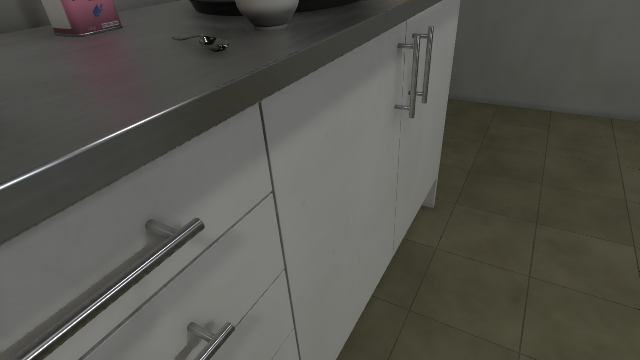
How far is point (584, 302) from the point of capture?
1101 mm

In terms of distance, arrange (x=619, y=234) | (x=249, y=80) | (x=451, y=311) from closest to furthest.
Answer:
(x=249, y=80)
(x=451, y=311)
(x=619, y=234)

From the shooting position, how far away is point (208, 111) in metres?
0.286

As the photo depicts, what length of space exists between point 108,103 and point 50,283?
0.429ft

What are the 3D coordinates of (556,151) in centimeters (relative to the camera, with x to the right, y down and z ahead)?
(118.8, -14.3, 185.4)

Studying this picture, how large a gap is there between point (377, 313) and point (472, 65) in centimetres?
187.3

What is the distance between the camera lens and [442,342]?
3.351 ft

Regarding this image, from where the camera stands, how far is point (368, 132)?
701mm

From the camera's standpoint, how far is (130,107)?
0.856ft

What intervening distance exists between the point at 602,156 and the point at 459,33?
1.080 m

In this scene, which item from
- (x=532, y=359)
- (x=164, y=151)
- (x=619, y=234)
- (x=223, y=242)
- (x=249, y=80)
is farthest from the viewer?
(x=619, y=234)

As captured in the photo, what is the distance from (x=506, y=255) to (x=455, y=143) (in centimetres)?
85.1

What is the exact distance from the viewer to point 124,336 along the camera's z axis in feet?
1.027

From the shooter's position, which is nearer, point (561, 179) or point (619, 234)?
point (619, 234)

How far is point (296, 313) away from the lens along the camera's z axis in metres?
0.601

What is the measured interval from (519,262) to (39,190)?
136.6 centimetres

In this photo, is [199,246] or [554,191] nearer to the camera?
[199,246]

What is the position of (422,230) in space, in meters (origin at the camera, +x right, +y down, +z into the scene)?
(0.394, 0.194, 1.417)

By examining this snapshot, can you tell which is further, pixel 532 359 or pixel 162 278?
pixel 532 359

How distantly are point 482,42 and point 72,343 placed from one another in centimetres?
251.7

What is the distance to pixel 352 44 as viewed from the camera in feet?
1.554

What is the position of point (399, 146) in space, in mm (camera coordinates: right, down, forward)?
(195, -82, 905)

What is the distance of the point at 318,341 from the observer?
71.6 centimetres
